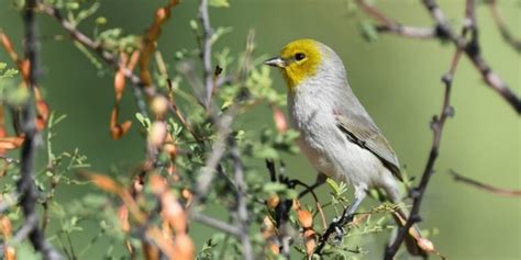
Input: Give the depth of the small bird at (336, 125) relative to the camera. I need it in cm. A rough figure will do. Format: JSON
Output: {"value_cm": 60}
